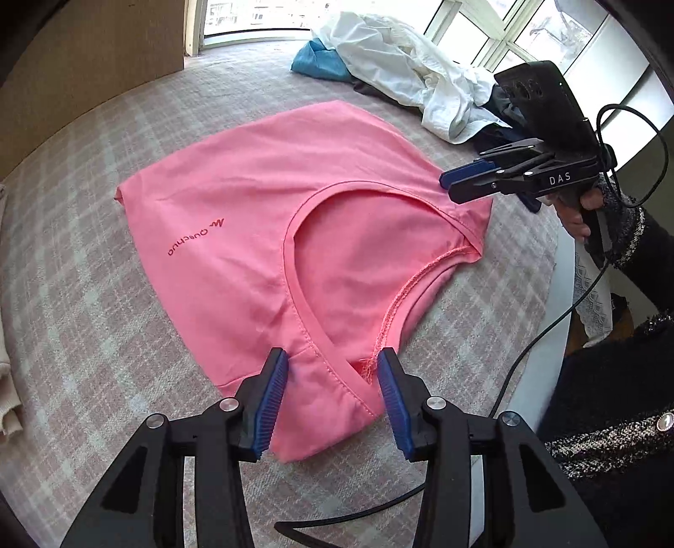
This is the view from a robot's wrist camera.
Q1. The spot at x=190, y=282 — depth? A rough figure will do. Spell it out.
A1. One hundred forty-nine millimetres

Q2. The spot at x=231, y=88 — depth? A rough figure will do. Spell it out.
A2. Two hundred ninety-four millimetres

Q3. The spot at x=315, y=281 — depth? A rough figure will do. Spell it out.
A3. One hundred sixty-eight millimetres

